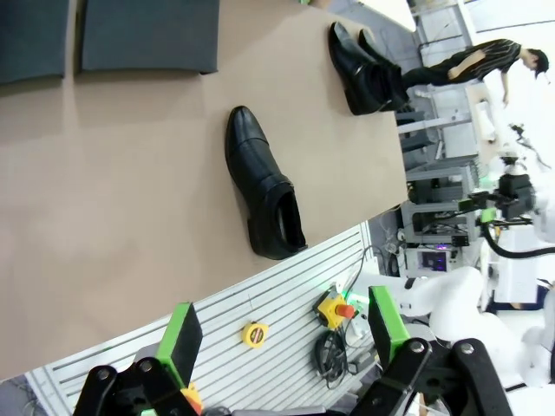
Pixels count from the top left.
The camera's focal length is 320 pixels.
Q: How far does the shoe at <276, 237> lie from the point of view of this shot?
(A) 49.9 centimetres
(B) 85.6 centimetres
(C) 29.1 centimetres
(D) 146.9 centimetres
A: (A) 49.9 centimetres
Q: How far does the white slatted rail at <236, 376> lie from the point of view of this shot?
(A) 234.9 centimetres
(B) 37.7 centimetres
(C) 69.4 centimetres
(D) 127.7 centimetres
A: (C) 69.4 centimetres
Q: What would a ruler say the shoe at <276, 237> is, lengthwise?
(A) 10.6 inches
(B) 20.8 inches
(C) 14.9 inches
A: (A) 10.6 inches
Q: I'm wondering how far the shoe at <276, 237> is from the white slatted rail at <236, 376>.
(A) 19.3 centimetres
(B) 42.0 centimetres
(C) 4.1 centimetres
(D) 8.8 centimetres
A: (B) 42.0 centimetres
